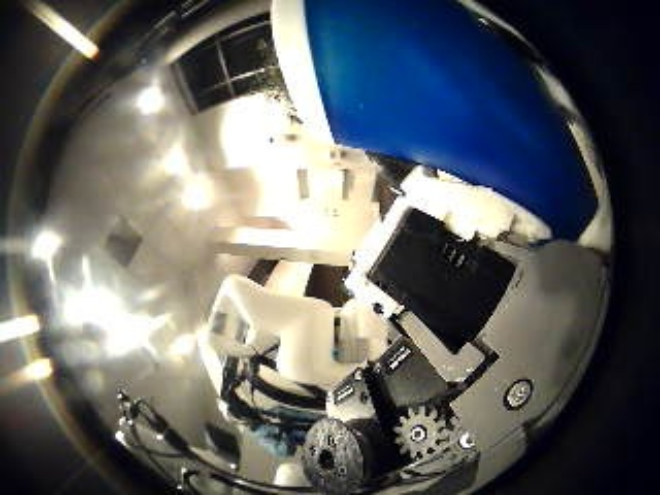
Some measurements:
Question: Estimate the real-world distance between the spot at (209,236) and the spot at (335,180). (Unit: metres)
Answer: 3.34 m.

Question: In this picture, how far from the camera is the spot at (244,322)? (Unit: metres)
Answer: 0.29 m.

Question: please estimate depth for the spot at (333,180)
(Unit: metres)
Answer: 3.37 m.

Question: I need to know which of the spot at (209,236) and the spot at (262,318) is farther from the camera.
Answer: The spot at (209,236).

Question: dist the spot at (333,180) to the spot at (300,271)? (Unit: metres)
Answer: 2.69 m.

